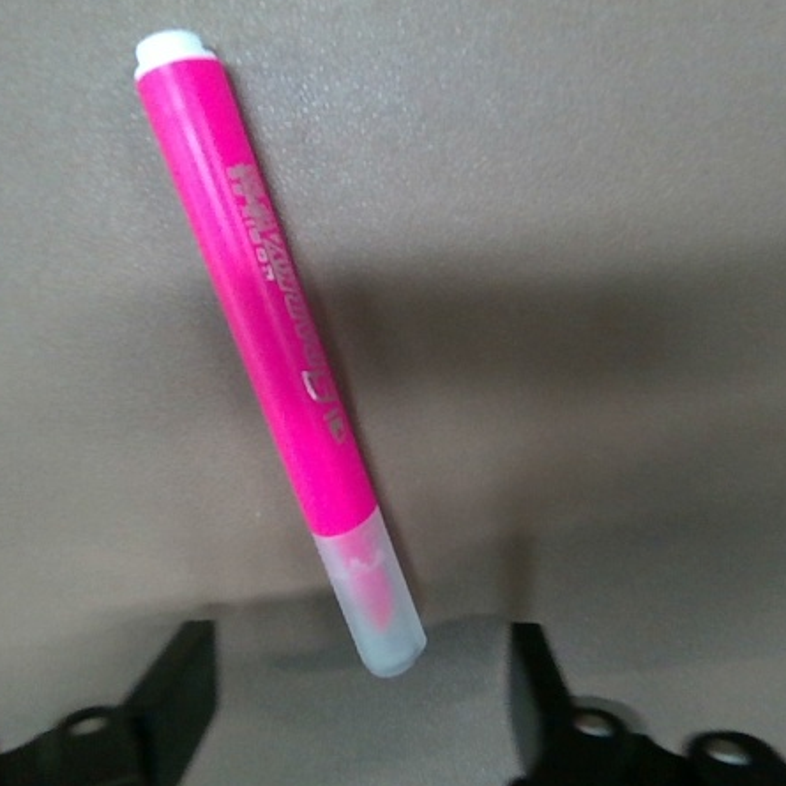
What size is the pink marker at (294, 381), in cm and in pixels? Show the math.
Actual span ≈ 13.8 cm
Edges: (163, 32), (402, 669)
Span in pixels = √((402 - 163)² + (669 - 32)²) = 680 px
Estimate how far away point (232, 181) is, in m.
0.123
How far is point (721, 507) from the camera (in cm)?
15.6
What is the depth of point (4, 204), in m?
0.133
